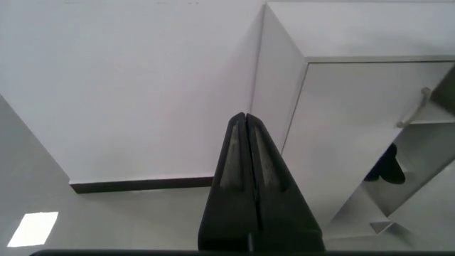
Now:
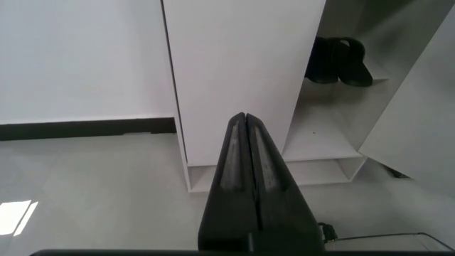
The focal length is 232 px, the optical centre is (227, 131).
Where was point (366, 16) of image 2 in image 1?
hidden
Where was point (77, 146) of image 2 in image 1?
[107, 201]
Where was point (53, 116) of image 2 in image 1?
[88, 179]
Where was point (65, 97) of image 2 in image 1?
[99, 167]
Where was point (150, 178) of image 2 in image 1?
[169, 230]
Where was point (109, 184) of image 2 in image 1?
[137, 237]
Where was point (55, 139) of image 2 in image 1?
[89, 195]
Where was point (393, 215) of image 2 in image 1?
out of view
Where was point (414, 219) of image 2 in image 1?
out of view
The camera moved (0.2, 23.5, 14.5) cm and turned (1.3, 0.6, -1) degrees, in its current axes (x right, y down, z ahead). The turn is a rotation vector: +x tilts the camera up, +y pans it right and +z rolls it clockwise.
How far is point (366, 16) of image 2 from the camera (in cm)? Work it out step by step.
Same point in image 1: hidden, so can't triangulate
Estimated depth: about 56.9 cm
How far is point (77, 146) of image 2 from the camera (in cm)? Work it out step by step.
Same point in image 1: (107, 201)
Lens distortion: small
Without the rotation = (107, 201) rotated by (-1.3, -0.6, 1) degrees = (102, 205)
Shift in y = 205 - 146 = 59 px
Pixels from centre = 205 - 131 = 74 px
Depth = (focal length * move down - pixels from centre * move ahead) / shift = (232 * 23.5 - 74 * 14.5) / 59 = (5452 - 1073) / 59 = 4379 / 59 = 74.2 cm
